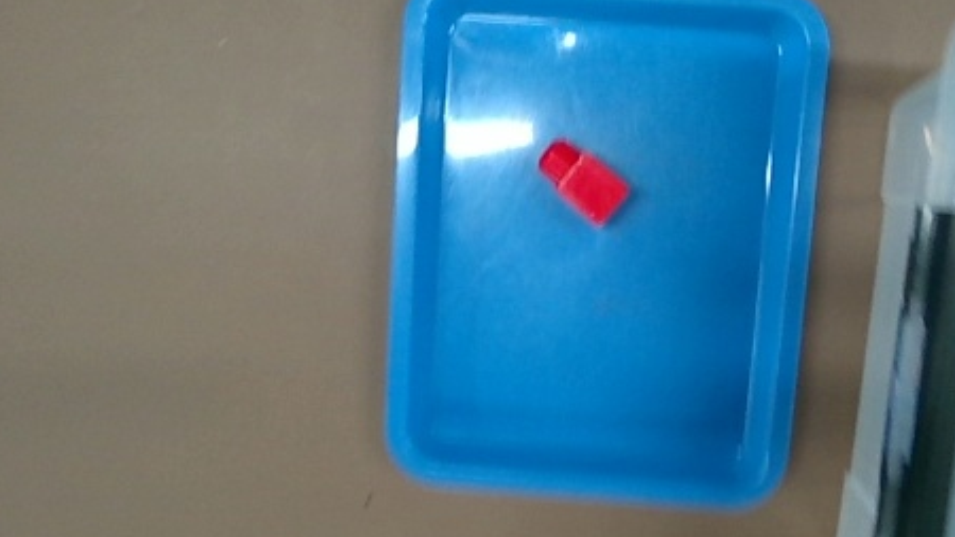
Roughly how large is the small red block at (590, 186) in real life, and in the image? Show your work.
Physical span ≈ 5.8 cm
Edge pixels: (546, 149), (616, 207)
Apparent span = √((616 - 546)² + (207 - 149)²) = 91 px
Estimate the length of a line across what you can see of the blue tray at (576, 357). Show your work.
Physical span ≈ 26.5 cm
Edge pixels: (396, 221), (807, 252)
Apparent span = √((807 - 396)² + (252 - 221)²) = 412 px
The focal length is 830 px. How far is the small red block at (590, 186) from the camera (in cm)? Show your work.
Distance from the camera = focal length × physical span / apparent span = 830 × 5.8 / 91 = 52.9 cm
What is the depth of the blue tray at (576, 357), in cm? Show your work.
Distance from the camera = focal length × physical span / apparent span = 830 × 26.5 / 412 = 53.4 cm
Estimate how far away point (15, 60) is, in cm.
54.1
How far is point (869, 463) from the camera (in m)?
0.538
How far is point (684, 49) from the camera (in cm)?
53.4
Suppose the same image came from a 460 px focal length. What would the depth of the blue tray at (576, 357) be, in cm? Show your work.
Distance from the camera = focal length × physical span / apparent span = 460 × 26.5 / 412 = 29.6 cm
